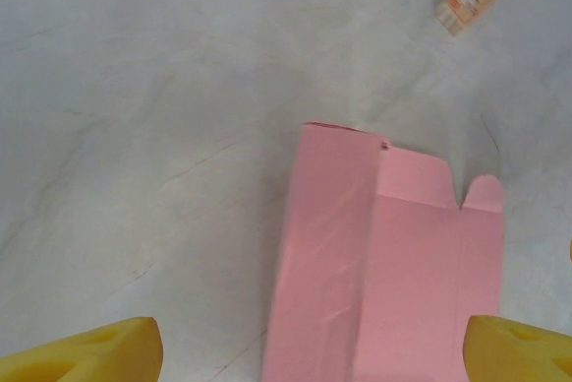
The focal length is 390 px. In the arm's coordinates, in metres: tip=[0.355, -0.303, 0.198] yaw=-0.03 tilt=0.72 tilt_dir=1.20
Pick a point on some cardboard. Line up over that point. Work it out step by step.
Cardboard: at (387, 267)
Spot straight below the gripper: (235, 300)
Error right in the picture: about 0.112 m
Error up in the picture: about 0.022 m
Picture right, in the arm's axes = (cos(yaw), sin(yaw)) = (cos(-0.03), sin(-0.03)) = (1.000, -0.030)
Picture up, in the arm's axes = (-sin(yaw), cos(yaw)) = (0.030, 1.000)
Move = error right * picture right + error up * picture up = 0.112 * (1.000, -0.030) + 0.022 * (0.030, 1.000) = (0.113, 0.019) m
Target = tip + move = (0.355, -0.303) + (0.113, 0.019) = (0.468, -0.284) m
Length of the move = sqrt(0.113^2 + 0.019^2) = 0.115 m
Lined up to begin with (within 0.02 m)? 0.115 >= 0.02, so no
